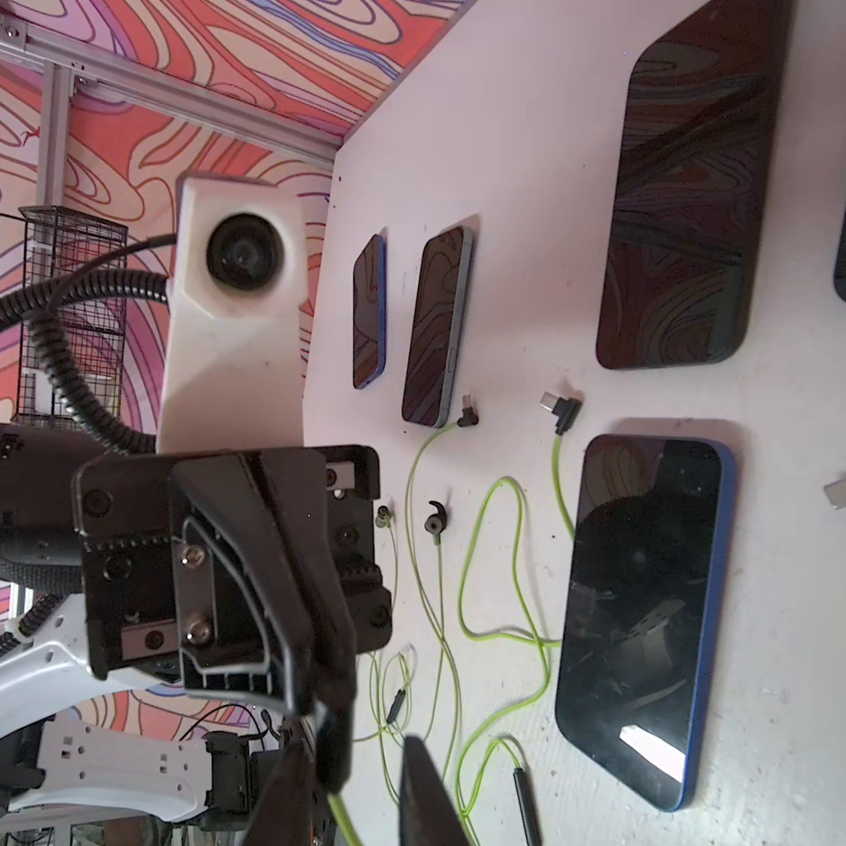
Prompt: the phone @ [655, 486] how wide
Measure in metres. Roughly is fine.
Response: 0.07 metres

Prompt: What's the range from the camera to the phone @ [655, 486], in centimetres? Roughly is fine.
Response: 24 centimetres

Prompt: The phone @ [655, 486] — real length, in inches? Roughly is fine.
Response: 6 inches

